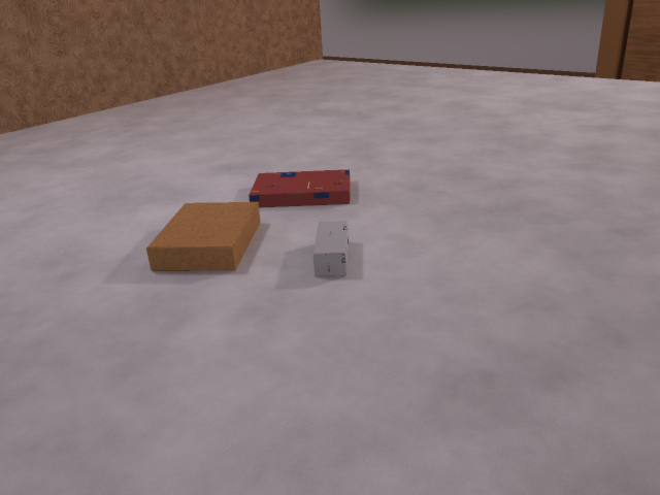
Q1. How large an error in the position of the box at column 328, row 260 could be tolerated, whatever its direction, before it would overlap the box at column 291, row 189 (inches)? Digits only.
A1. 3.3

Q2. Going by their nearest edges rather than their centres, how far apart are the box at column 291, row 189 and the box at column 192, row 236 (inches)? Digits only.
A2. 1.4

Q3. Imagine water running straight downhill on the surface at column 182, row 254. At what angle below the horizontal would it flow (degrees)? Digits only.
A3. 90

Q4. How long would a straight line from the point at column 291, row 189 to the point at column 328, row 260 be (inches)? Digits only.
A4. 6.3

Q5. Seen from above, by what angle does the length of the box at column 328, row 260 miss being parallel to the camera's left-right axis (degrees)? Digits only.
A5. 87

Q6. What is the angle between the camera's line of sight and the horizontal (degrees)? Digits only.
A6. 26

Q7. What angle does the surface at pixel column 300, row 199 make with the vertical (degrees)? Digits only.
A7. 0

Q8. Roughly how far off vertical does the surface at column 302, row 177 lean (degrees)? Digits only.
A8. 90

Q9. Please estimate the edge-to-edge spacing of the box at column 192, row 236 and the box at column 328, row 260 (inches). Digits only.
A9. 2.4

